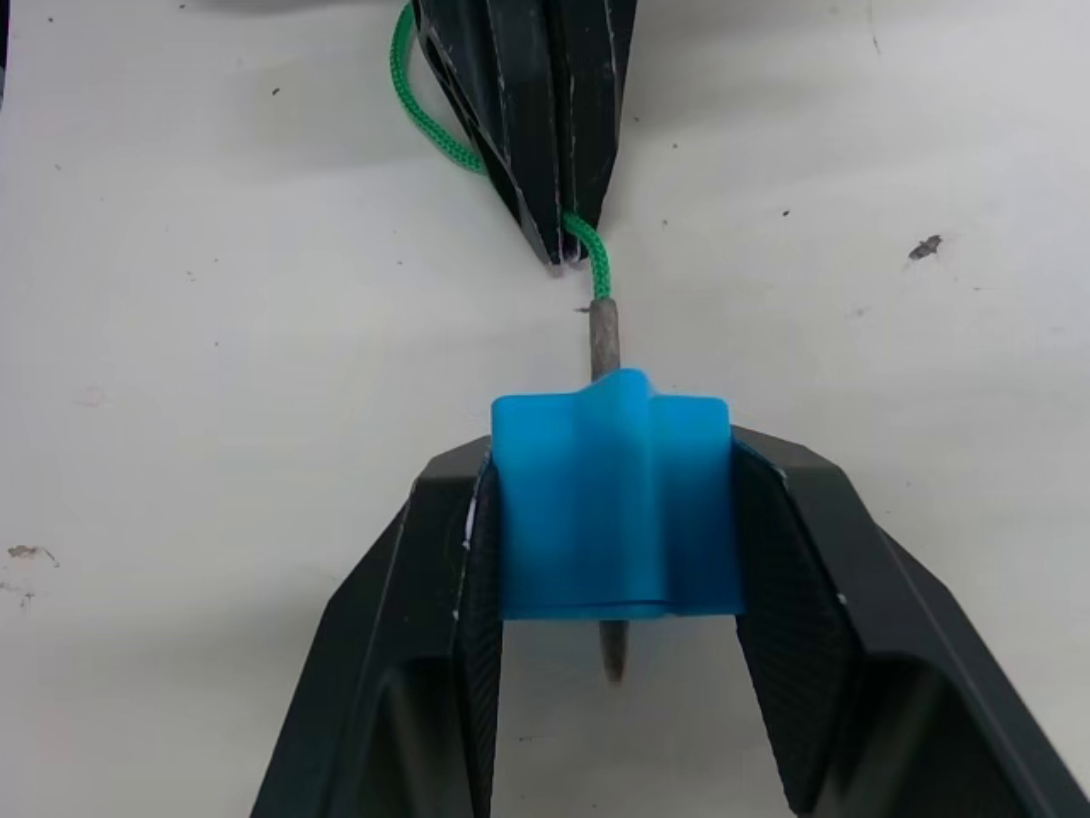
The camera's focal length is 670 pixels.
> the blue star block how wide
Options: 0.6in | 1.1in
1.1in
